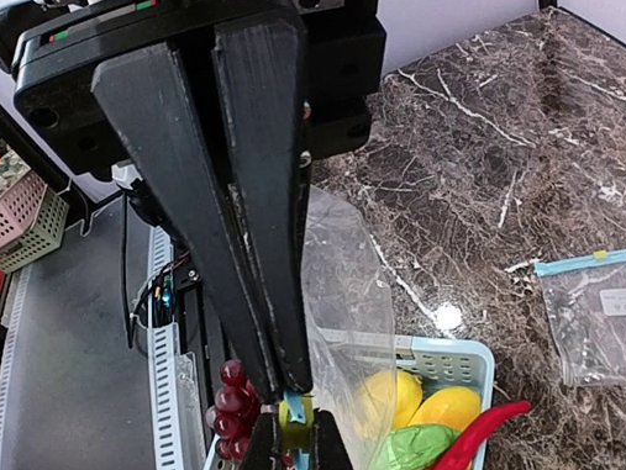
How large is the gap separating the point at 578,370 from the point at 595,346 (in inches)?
1.10

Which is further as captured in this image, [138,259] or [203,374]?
[138,259]

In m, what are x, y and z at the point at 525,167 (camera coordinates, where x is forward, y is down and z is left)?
(0.464, -0.079, -0.257)

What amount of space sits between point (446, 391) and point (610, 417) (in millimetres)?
156

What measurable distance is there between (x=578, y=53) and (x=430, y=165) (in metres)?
0.34

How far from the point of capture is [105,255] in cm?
66.6

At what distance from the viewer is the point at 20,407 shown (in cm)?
53.0

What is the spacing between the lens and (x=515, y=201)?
0.44 meters

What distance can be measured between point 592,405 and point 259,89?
377 millimetres

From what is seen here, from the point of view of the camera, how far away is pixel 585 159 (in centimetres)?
43.4

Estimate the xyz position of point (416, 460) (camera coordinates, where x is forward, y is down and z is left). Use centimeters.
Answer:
(25.5, 15.4, -7.1)

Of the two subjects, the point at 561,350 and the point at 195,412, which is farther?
the point at 195,412

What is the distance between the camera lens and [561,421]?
11.80 inches

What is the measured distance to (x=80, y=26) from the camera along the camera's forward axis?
0.275 ft

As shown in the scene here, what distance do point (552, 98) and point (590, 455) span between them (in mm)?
456

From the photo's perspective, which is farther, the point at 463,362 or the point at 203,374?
the point at 203,374

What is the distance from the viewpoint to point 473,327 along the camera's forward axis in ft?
1.26

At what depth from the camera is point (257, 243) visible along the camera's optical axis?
79 mm

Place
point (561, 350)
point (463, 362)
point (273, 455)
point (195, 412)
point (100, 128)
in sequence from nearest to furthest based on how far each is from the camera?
point (273, 455) → point (100, 128) → point (463, 362) → point (561, 350) → point (195, 412)

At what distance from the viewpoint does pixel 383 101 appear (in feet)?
2.08

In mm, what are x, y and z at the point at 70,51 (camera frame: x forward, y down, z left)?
(80, -42, 55)

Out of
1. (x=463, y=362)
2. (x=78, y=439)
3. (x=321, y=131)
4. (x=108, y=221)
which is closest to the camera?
(x=321, y=131)

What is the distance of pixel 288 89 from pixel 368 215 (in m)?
0.44
